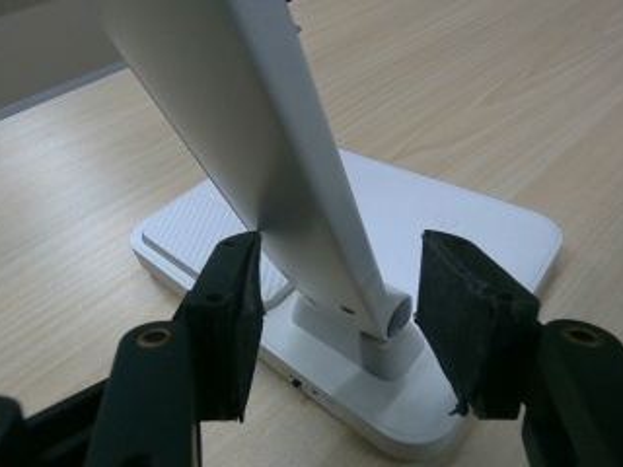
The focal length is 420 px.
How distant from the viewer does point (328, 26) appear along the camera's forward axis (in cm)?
44.5

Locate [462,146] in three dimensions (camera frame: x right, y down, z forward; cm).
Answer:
(9.0, -5.2, 25.3)

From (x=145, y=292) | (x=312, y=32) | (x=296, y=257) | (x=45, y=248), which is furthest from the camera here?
(x=312, y=32)

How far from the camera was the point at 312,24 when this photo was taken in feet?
1.509

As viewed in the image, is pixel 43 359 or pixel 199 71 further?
pixel 43 359

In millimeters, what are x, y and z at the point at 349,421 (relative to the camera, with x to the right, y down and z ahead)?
(13, 63, 141)

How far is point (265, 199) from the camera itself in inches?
3.39

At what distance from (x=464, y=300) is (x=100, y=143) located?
1.066 ft

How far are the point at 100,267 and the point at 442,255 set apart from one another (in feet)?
0.631

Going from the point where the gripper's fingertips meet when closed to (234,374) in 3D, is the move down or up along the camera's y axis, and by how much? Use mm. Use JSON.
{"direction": "down", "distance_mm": 17}

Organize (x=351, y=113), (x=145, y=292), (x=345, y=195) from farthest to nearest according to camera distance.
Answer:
(x=351, y=113) > (x=145, y=292) > (x=345, y=195)

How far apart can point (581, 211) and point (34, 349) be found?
0.863 feet

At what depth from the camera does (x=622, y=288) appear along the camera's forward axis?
0.168m

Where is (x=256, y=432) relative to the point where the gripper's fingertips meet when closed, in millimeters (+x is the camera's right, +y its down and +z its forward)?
(-28, 63, 34)

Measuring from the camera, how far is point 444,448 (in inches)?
5.30

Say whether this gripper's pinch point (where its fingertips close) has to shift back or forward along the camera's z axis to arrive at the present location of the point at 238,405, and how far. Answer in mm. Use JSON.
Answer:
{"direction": "back", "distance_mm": 39}

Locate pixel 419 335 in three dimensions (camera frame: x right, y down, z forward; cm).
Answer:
(3.5, 3.3, 13.8)

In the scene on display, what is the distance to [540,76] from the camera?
0.300 m

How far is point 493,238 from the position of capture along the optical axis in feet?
0.587

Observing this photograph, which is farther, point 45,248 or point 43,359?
point 45,248

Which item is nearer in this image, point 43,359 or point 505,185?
point 43,359

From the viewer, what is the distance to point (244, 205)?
9.6 cm

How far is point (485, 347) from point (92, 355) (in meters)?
0.169

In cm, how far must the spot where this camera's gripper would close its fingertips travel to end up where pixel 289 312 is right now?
5.7

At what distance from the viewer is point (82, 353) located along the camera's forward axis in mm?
183

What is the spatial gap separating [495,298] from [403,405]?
0.238 ft

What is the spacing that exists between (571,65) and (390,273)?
0.249 metres
